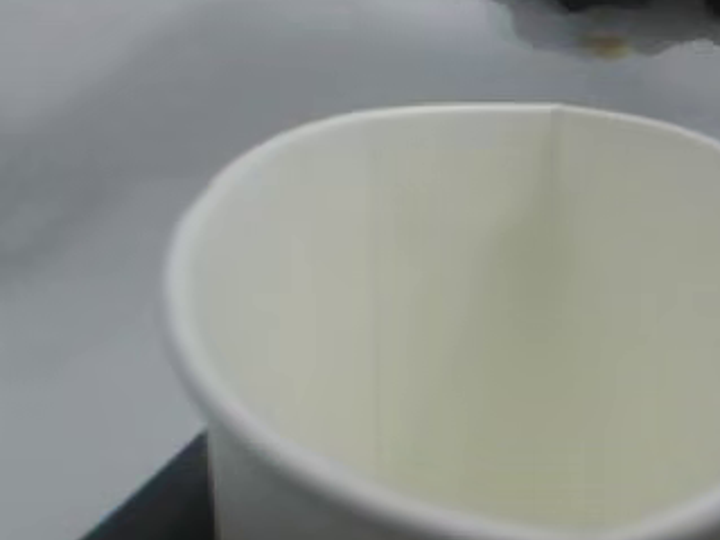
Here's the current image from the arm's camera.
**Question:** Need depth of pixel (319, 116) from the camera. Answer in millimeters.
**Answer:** 299

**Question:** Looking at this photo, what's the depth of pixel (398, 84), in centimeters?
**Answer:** 30.3

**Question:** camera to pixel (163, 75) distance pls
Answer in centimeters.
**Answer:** 31.9

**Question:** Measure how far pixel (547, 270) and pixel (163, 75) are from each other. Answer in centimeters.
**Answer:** 21.0

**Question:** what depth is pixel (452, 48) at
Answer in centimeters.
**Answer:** 31.1

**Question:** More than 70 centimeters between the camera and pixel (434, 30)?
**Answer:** no

